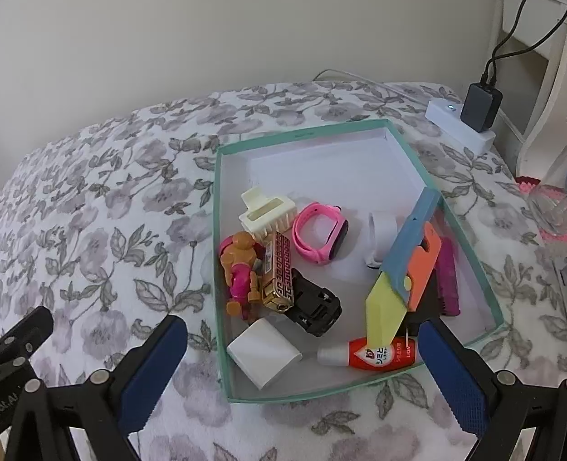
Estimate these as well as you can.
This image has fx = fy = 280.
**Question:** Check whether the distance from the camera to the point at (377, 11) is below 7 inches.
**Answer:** nope

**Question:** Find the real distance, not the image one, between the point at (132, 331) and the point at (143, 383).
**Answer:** 8.5 inches

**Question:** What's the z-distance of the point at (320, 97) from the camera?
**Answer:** 17.6 inches

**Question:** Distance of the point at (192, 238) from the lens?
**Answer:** 11.9 inches

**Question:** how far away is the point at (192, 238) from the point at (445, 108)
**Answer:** 16.1 inches

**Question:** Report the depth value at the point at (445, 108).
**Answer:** 13.9 inches

